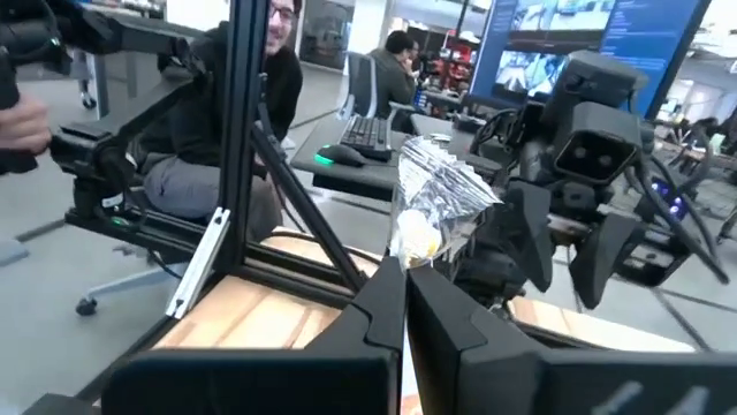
what is distance of point x=508, y=45 to the camera
In centimetres, please.
=> 107.9 centimetres
Tell me the distance from the viewpoint to the person located at x=198, y=115. In centimetres, please.
=> 114.3 centimetres
Point x=142, y=269 is how far from the camera, in centimetres?
=> 173.5 centimetres
Is point x=156, y=36 more than 100 centimetres from where the picture was taken?
=> no
